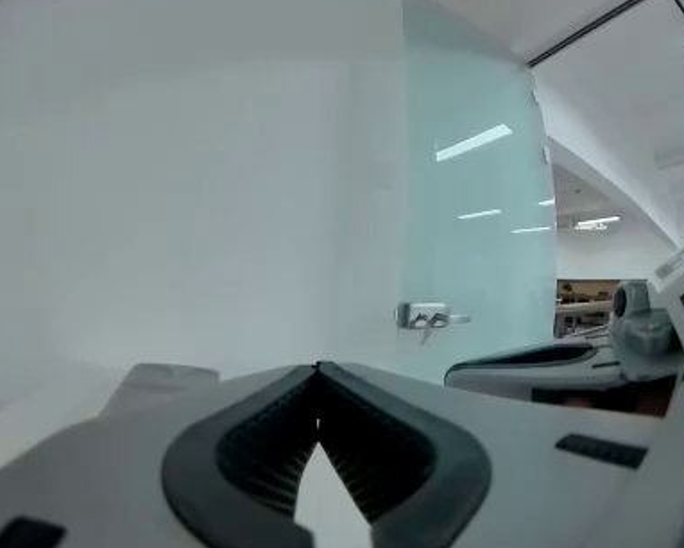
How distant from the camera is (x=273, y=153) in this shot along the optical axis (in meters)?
0.70

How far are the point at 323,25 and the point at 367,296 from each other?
952mm

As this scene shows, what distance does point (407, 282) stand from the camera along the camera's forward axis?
839 mm

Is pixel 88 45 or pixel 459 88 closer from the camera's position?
pixel 88 45

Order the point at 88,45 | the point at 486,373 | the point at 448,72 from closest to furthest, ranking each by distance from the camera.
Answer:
1. the point at 486,373
2. the point at 88,45
3. the point at 448,72

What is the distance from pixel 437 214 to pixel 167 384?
2.881 ft

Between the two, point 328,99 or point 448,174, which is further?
point 448,174

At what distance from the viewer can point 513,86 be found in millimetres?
997

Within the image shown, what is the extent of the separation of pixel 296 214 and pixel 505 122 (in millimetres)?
989

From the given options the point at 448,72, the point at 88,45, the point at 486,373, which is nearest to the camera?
the point at 486,373

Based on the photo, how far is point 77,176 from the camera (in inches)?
19.97

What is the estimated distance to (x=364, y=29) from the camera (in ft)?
2.52

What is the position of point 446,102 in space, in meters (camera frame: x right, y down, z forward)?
(0.406, -0.622, 0.863)

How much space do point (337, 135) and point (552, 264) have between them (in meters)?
1.09

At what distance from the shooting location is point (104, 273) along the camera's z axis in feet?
1.85

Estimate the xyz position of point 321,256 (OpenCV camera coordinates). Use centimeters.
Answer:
(-5.8, -4.8, 77.1)

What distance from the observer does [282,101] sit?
0.70 m

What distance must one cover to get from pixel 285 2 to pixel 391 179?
30.11 inches

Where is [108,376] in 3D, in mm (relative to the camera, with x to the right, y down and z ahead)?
(-626, 308, 576)

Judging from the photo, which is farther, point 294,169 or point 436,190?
point 436,190

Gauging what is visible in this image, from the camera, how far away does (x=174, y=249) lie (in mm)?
629

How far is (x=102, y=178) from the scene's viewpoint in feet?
1.76

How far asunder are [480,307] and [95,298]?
1.21m
